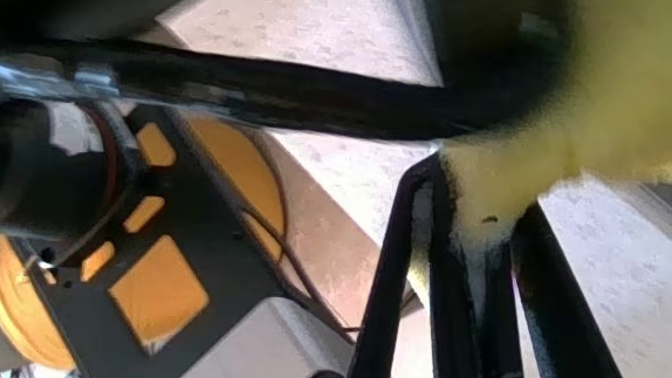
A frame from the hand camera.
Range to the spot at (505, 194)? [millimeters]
108 mm.
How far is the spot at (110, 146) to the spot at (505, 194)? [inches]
15.9 in.
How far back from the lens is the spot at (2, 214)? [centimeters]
42.8 cm.
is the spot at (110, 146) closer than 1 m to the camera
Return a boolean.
True
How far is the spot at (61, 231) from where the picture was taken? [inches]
18.4 in.
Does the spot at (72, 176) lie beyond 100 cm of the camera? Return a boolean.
False
